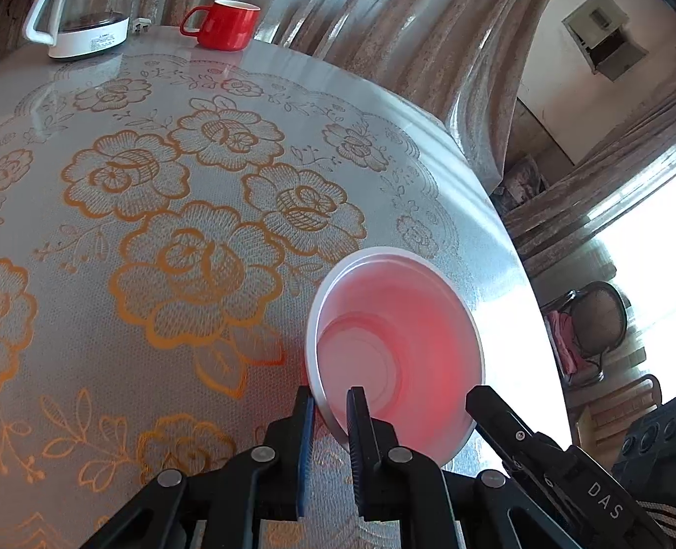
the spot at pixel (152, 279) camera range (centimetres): 15.8
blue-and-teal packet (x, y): no blue-and-teal packet in this image
